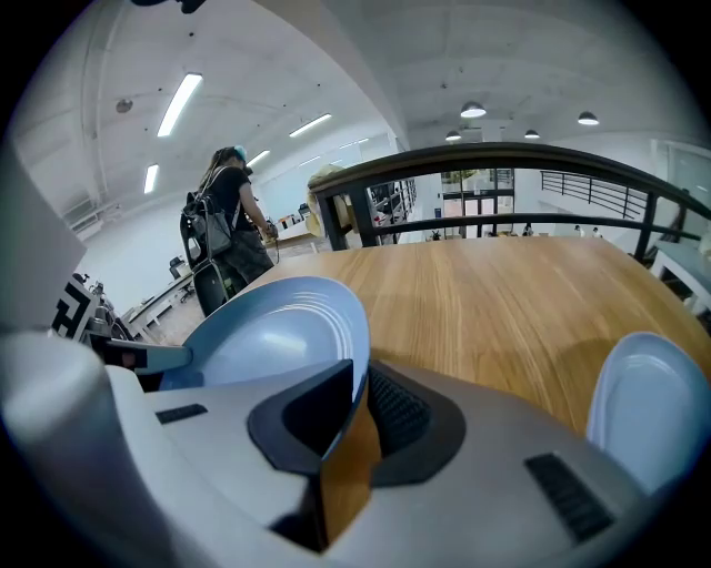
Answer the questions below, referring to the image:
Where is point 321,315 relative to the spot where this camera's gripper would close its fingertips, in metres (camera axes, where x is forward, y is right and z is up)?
(0.066, -0.036, 0.015)

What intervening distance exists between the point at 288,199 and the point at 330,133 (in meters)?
2.490

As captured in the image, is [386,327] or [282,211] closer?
[386,327]

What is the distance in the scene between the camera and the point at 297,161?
14.277 ft

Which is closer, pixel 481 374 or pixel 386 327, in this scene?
pixel 481 374

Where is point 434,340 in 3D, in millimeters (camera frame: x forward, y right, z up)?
(189, 90, -74)

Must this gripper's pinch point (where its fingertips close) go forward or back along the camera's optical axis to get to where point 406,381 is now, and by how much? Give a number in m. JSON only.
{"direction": "back", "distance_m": 0.031}

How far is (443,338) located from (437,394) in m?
0.143

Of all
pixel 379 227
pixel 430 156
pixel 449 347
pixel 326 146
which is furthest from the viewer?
pixel 326 146

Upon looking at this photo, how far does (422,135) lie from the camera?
421.3 centimetres

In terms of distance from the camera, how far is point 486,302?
212 millimetres

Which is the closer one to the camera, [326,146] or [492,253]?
[492,253]

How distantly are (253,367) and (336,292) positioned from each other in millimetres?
125

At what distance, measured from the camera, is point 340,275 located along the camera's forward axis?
40.1cm

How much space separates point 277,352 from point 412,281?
0.819ft

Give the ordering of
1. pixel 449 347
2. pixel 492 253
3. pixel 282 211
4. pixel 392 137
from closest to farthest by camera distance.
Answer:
pixel 449 347
pixel 492 253
pixel 392 137
pixel 282 211

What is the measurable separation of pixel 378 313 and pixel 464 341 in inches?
5.08

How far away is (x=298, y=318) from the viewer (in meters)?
0.181

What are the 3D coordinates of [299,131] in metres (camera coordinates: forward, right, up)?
(3.296, -1.603, 3.813)

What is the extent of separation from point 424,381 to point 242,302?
0.235 meters

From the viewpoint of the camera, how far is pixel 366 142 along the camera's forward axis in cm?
378.4

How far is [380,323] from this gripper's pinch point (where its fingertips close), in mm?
135

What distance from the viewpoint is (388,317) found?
24.2 centimetres

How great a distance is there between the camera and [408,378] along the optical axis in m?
0.077

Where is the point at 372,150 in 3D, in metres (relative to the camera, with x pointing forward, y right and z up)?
(3.884, 0.295, 3.538)

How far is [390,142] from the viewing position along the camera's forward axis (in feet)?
11.851

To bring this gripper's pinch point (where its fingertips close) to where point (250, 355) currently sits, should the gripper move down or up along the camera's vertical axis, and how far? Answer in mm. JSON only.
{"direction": "down", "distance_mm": 33}
